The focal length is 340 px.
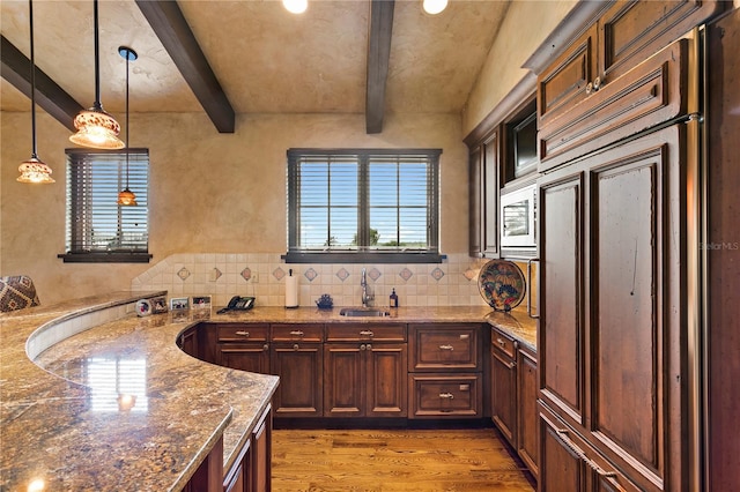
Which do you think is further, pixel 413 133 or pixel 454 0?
pixel 413 133

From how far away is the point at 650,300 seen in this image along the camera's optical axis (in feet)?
3.38

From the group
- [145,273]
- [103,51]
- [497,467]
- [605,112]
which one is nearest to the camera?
[605,112]

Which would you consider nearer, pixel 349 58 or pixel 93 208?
pixel 349 58

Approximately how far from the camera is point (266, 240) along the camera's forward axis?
11.2 feet

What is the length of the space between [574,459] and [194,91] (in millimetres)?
3485

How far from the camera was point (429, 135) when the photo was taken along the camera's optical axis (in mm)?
3436

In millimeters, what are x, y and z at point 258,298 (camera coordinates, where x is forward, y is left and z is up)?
(3395, 1108, -522)

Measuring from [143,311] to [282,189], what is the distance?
158 cm

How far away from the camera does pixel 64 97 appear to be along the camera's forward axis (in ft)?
10.3

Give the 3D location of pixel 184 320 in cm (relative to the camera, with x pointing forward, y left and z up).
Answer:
(269, 146, -59)

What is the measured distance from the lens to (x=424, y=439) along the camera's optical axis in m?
2.65

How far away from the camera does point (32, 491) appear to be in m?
0.51

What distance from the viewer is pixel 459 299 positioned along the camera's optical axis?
3.40 m

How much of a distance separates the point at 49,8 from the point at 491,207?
11.9ft

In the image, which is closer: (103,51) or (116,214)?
(103,51)

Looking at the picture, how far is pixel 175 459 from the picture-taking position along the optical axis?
0.62 metres

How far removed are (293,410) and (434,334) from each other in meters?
1.30

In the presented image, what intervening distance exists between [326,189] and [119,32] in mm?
1988

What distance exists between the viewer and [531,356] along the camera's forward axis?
205cm

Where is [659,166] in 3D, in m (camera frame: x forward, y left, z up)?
(0.98, -0.83, 0.23)

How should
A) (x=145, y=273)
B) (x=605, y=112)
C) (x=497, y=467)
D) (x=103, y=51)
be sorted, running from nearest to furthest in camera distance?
(x=605, y=112), (x=497, y=467), (x=103, y=51), (x=145, y=273)

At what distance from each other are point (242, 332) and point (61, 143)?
2705 mm
